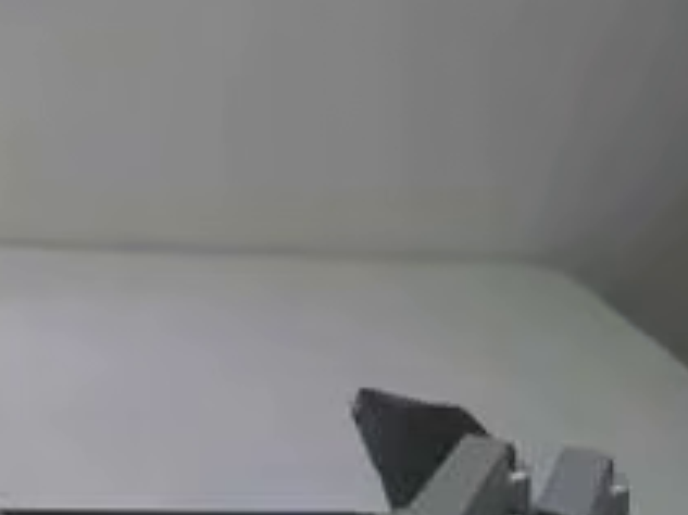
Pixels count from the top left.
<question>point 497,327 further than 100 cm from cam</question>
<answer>no</answer>
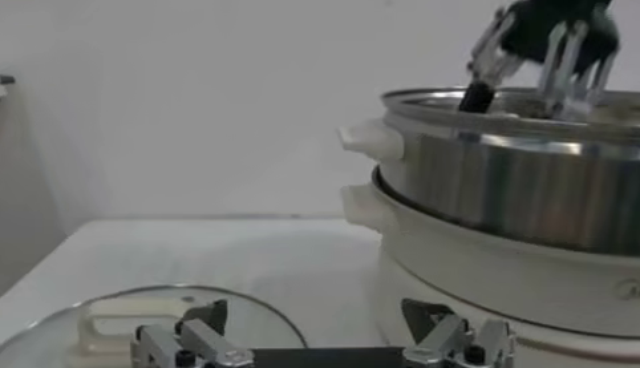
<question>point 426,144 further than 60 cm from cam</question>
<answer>no</answer>
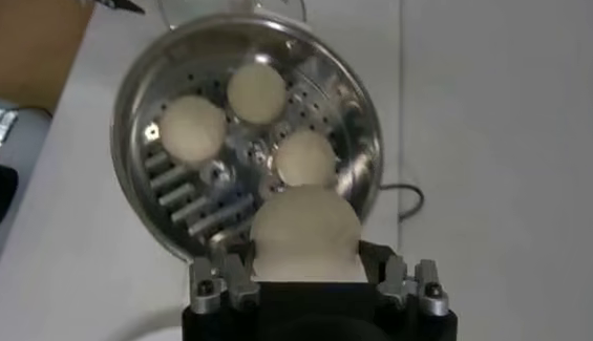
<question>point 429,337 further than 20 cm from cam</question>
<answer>no</answer>
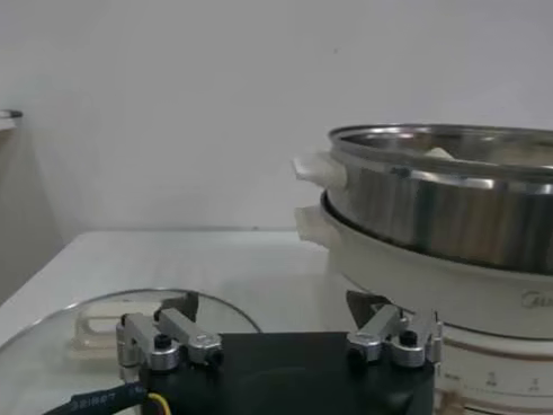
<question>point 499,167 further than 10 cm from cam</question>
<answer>yes</answer>
